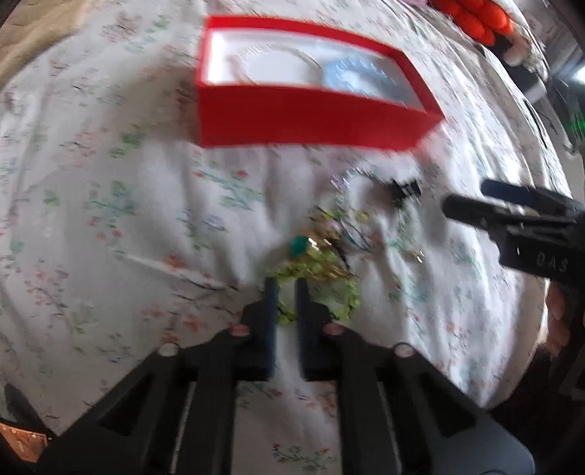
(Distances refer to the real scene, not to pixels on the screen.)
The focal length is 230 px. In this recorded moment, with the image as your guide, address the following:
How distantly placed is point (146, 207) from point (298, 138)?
110 mm

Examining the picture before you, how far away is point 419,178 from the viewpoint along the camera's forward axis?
0.591 feet

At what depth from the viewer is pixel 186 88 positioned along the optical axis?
0.463 feet

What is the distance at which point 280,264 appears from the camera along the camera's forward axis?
0.450 ft

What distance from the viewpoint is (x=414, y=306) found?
5.94 inches

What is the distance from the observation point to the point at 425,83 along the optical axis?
0.144 metres

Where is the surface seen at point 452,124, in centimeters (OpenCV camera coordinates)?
(20.4, -13.9, 21.8)

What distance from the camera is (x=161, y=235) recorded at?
0.119m

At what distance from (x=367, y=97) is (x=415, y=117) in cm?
4.9

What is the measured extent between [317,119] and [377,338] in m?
0.146

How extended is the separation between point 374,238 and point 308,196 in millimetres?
54

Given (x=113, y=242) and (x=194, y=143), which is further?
(x=194, y=143)

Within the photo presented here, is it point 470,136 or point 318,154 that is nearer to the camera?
point 318,154

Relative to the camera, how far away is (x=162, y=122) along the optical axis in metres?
0.130

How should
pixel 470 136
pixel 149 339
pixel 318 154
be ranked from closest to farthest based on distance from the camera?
pixel 149 339 → pixel 318 154 → pixel 470 136

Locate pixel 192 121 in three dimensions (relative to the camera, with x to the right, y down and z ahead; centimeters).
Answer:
(-7.0, -8.1, 13.8)

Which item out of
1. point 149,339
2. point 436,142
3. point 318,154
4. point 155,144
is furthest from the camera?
point 436,142

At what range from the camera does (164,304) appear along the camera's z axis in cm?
11.2

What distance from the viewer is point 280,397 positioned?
0.112m

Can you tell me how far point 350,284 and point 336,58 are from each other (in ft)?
0.576

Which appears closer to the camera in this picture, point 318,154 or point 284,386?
point 284,386

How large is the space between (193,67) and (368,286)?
0.728ft

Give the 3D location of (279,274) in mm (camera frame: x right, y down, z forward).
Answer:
(-8, 21, 134)
